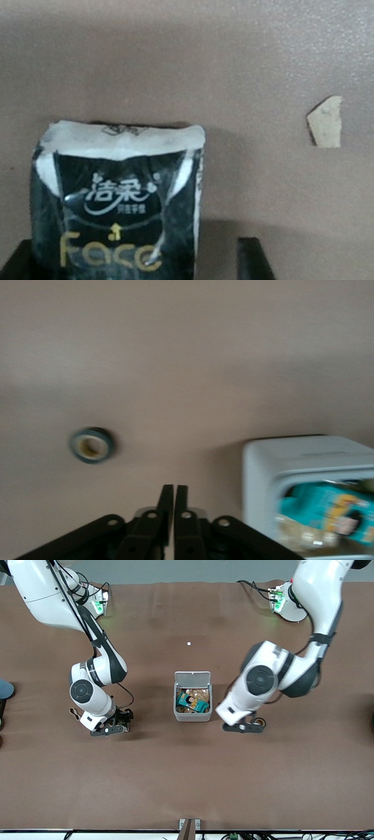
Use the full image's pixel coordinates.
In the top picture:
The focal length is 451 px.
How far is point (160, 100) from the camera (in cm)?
15.8
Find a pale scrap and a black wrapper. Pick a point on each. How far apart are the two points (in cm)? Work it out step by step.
Pale scrap: pixel (324, 121), depth ≈ 15.6 cm
Black wrapper: pixel (117, 242), depth ≈ 12.8 cm
Offset in the image plane ≈ 7.6 cm
Depth offset = 15.6 - 12.8 = 2.8 cm
Straight-line distance = √(offset in the image plane² + depth offset²) = √(7.6² + 2.8²) = 8.1 cm
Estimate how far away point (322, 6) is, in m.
0.151
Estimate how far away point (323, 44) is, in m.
0.152
